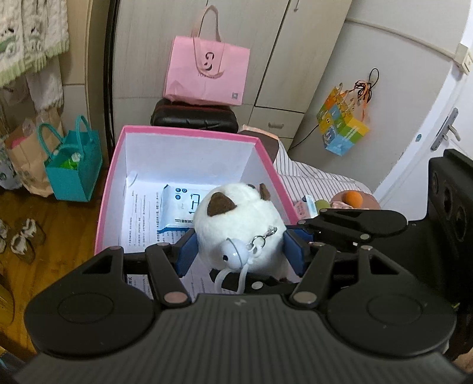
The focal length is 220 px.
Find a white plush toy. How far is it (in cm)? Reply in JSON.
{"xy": [233, 214], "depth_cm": 13.8}
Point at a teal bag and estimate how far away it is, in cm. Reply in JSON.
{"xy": [71, 184], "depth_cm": 69.7}
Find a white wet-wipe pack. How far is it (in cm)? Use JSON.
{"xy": [179, 200], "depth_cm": 31.6}
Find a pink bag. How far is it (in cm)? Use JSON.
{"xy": [206, 72], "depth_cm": 78.0}
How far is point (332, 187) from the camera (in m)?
0.503
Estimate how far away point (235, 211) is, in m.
0.139
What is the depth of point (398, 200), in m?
0.864
